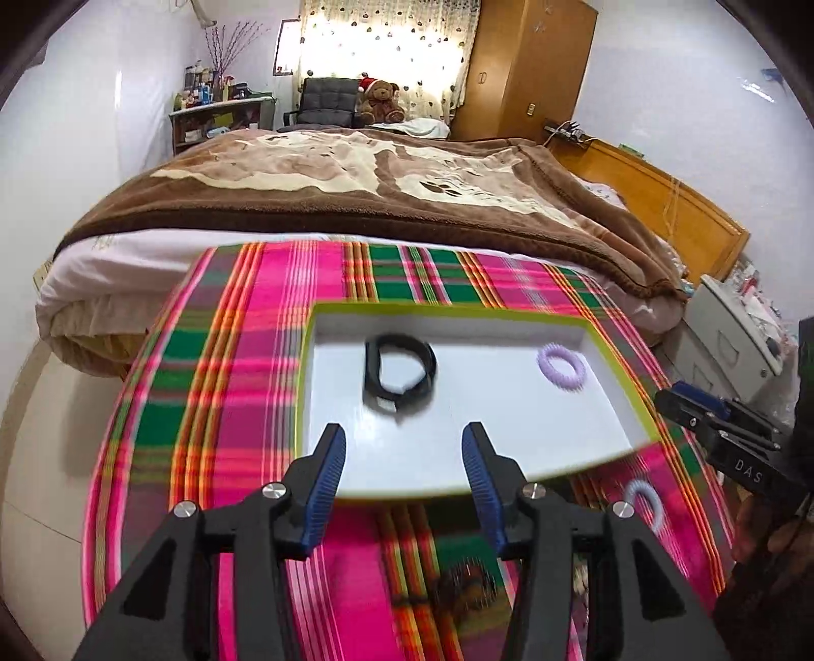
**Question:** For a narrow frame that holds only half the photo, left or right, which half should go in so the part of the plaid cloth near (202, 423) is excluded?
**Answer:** Right.

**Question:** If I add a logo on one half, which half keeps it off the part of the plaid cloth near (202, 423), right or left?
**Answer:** Right.

